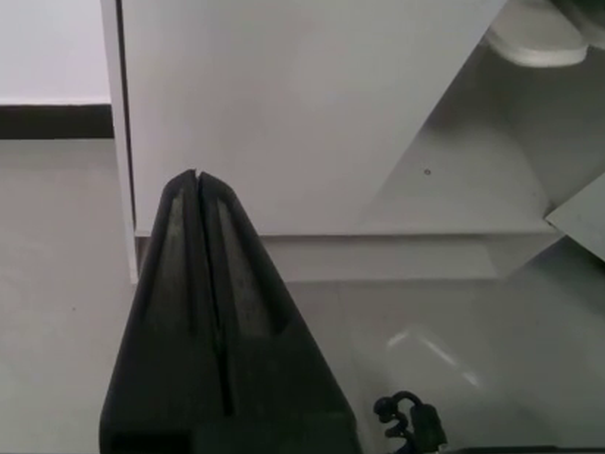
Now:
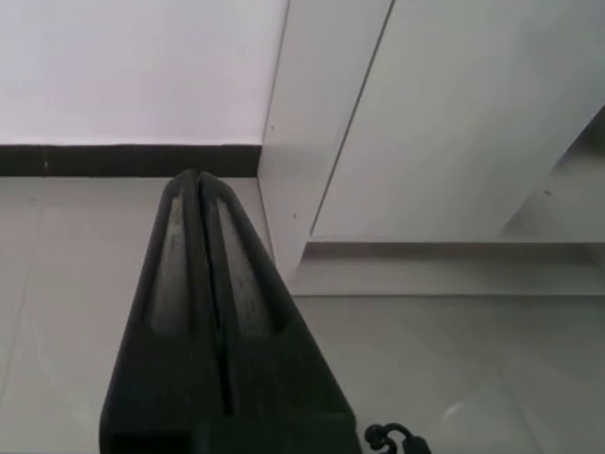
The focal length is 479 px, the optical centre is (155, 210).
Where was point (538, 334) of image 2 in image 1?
[414, 326]
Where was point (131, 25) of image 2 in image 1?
out of view
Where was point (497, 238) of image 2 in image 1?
[356, 228]
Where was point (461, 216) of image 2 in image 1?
[303, 206]
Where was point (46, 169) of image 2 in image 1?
out of view
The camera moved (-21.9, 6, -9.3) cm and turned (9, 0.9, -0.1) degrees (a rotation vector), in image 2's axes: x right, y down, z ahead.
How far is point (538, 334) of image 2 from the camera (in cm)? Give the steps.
Same point in image 1: (414, 326)
Lens distortion: too large to triangulate
Depth by eye ~ 64.3 cm
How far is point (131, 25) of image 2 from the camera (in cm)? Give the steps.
Same point in image 1: out of view, so can't triangulate
Depth by eye ~ 63.1 cm
